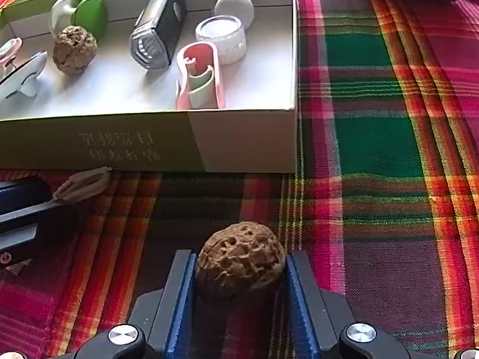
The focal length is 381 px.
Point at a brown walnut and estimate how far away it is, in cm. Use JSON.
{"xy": [240, 268], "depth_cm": 10.6}
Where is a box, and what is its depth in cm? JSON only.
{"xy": [92, 148], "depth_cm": 15.5}
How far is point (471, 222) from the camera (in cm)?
12.8
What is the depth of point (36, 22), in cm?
26.6
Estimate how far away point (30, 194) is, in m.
0.149
